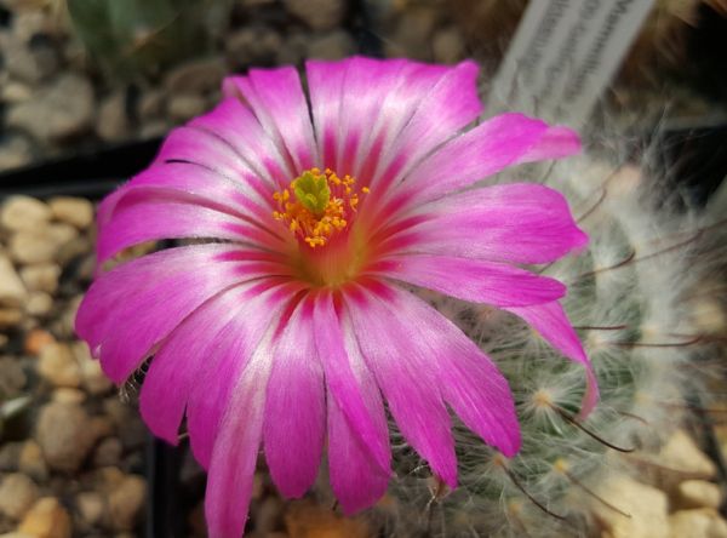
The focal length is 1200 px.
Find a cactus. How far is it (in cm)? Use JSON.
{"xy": [549, 390], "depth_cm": 11.3}
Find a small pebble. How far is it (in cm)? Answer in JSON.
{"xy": [56, 109], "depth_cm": 18.6}
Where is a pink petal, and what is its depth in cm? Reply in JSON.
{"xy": [158, 298], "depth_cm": 10.5}
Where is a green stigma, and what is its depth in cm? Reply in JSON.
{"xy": [313, 192], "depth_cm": 11.1}
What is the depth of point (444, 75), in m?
0.120
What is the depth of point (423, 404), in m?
0.098
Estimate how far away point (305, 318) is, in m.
0.105
